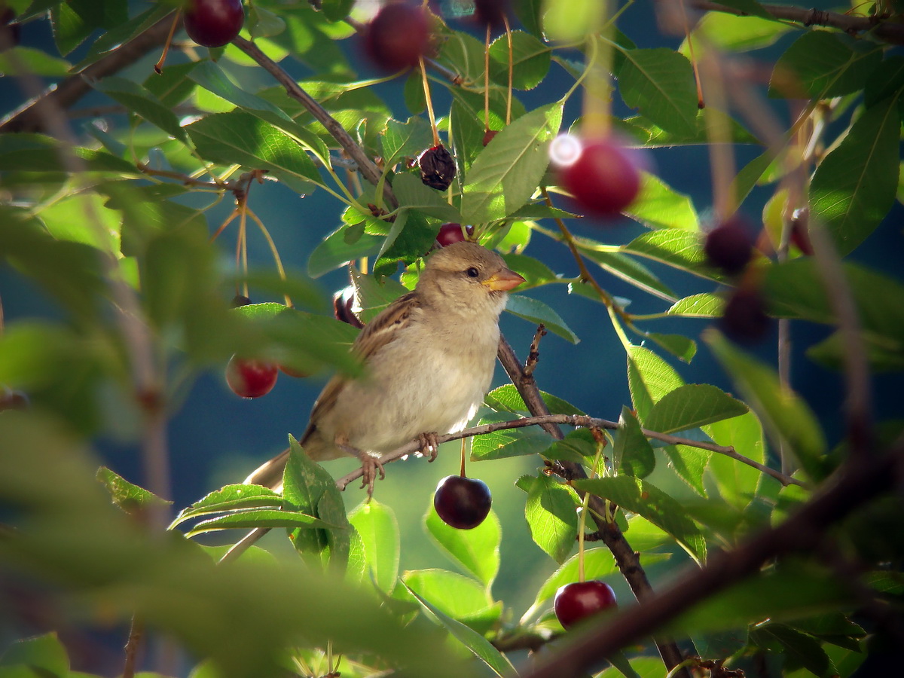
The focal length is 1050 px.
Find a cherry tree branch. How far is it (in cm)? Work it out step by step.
Location: (571, 421)
Edge pixels: (343, 475), (803, 483)
Size in pixels = sqrt((803 - 343)^2 + (483 - 475)^2) = 460 px
Physical size ≈ 17.0 cm
Depth = focal length * physical size / size in pixels = 1050 * 17.0 / 460 = 38.8 cm
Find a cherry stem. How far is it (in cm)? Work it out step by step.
Location: (487, 80)
Edge pixels: (487, 23), (487, 131)
Size in pixels = 131 - 23 = 108 px
Physical size ≈ 4.1 cm
Depth = focal length * physical size / size in pixels = 1050 * 4.1 / 108 = 39.9 cm
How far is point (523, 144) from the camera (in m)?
0.37
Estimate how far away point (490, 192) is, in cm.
37.8
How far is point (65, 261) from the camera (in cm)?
20.1
